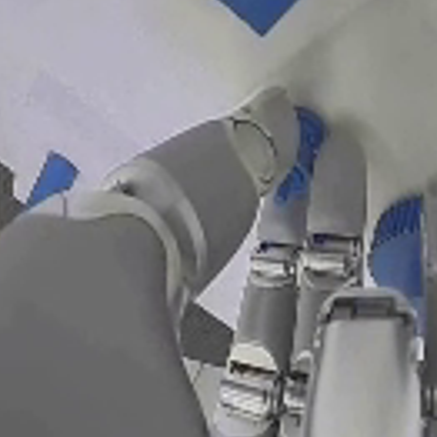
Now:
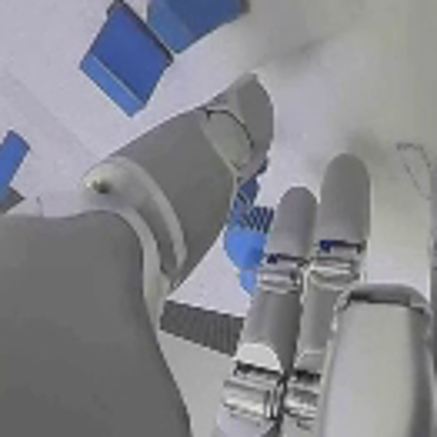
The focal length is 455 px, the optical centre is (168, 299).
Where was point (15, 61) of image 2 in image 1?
[45, 47]
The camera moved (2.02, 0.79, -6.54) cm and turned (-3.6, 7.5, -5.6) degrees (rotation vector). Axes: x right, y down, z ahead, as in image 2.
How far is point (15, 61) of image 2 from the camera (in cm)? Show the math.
Same point in image 1: (45, 47)
Lens distortion: too large to triangulate
Estimated depth ~ 19.9 cm
